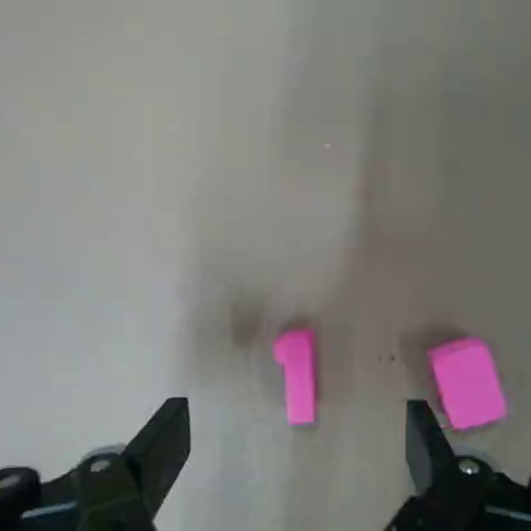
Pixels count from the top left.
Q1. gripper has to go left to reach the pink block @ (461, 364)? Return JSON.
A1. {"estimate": false}

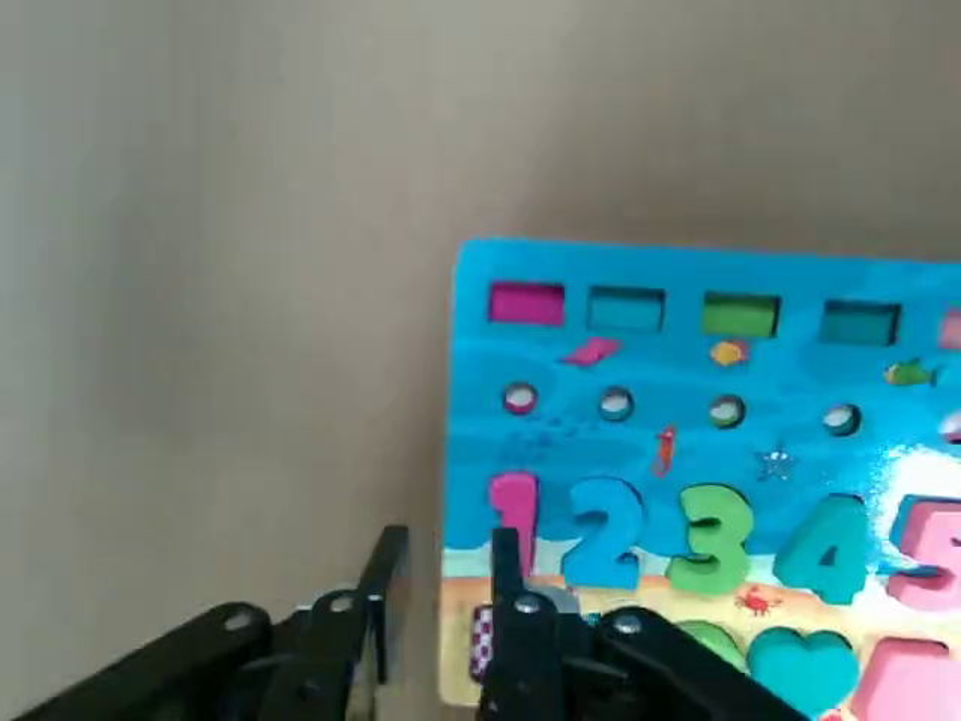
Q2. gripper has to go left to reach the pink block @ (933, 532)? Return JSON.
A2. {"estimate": false}

